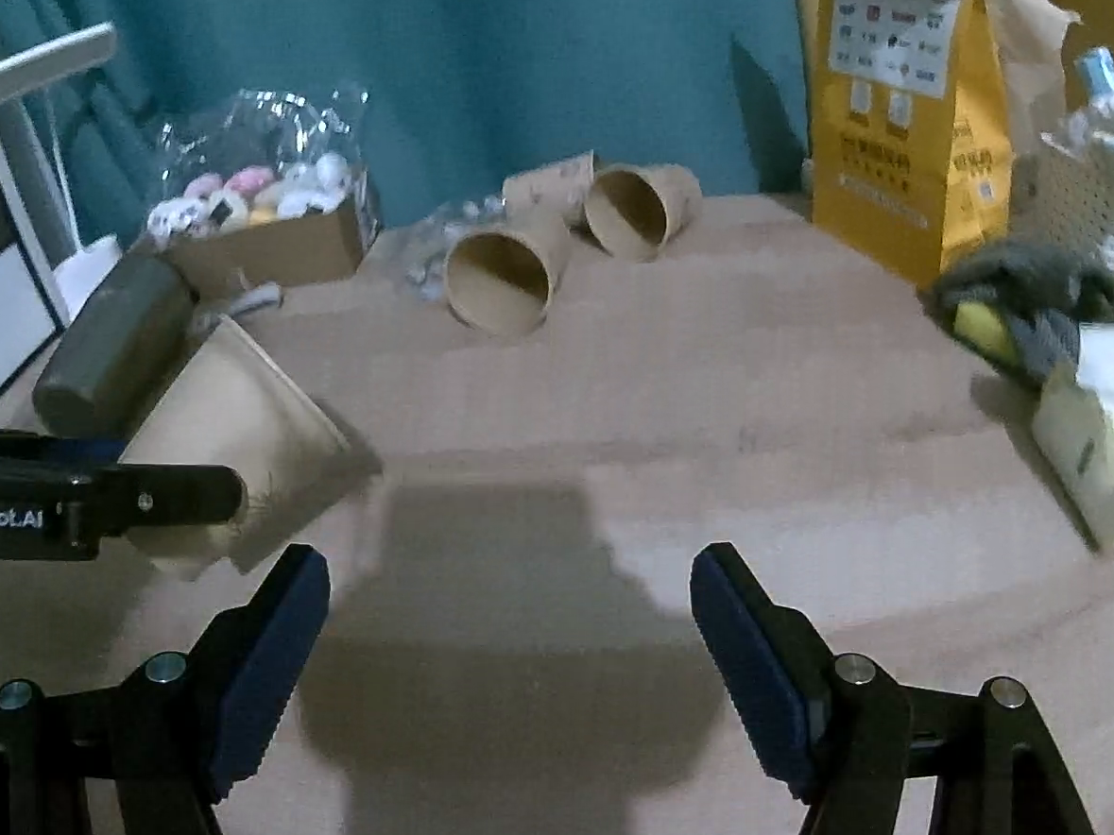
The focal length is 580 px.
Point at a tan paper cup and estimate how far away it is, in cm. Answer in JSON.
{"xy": [505, 276], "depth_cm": 40.3}
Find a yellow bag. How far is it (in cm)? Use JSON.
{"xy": [908, 93], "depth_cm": 27.6}
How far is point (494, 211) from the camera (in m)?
0.428
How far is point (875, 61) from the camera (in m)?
0.295
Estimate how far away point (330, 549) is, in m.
0.255
